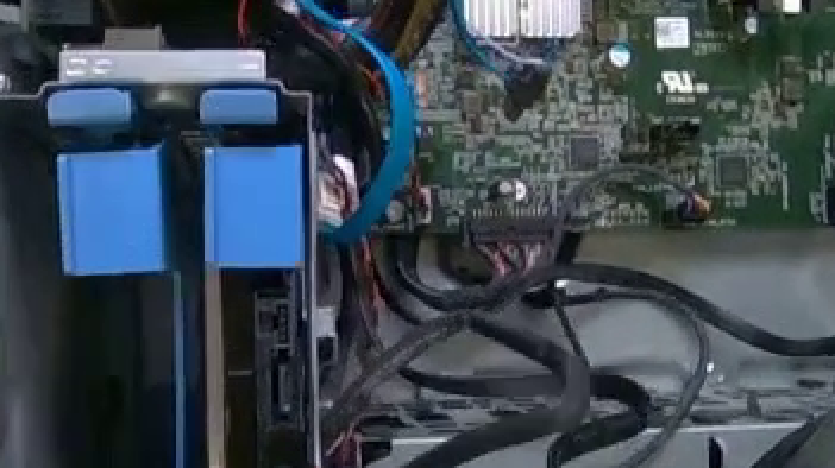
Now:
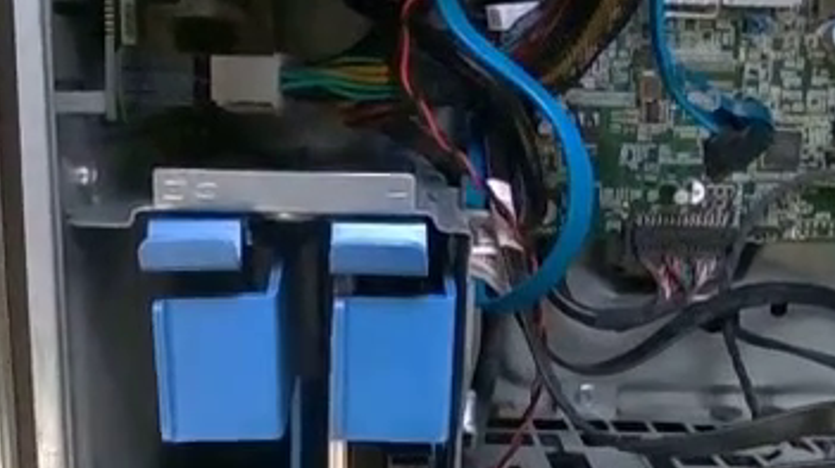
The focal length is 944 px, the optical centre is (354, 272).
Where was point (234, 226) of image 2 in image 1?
[125, 94]
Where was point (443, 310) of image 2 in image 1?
[291, 156]
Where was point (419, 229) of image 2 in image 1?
[270, 93]
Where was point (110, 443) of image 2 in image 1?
[16, 320]
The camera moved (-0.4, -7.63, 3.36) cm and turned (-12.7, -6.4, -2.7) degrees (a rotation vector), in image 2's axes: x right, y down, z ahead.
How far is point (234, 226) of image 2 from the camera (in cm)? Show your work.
In image 1: (125, 94)
Lens distortion: small
Without the rotation = (125, 94) rotated by (12.7, 6.4, 2.7) degrees = (236, -139)
Parallax in y = -139 - 226 = -365 px
Pixels from centre = -139 - 272 = -411 px
Depth = (focal length * move down - pixels from centre * move ahead) / parallax = (944 * (-7.63) - (-411) * 3.36) / (-365) = (-7202.72 - (-1380.96)) / (-365) = -5821.76 / (-365) = 16.0 cm
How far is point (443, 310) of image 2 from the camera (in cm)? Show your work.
In image 1: (291, 156)
Lens distortion: small
Without the rotation = (291, 156) rotated by (12.7, 6.4, 2.7) degrees = (407, -67)
Parallax in y = -67 - 310 = -377 px
Pixels from centre = -67 - 272 = -339 px
Depth = (focal length * move down - pixels from centre * move ahead) / parallax = (944 * (-7.63) - (-339) * 3.36) / (-377) = (-7202.72 - (-1139.04)) / (-377) = -6063.68 / (-377) = 16.1 cm
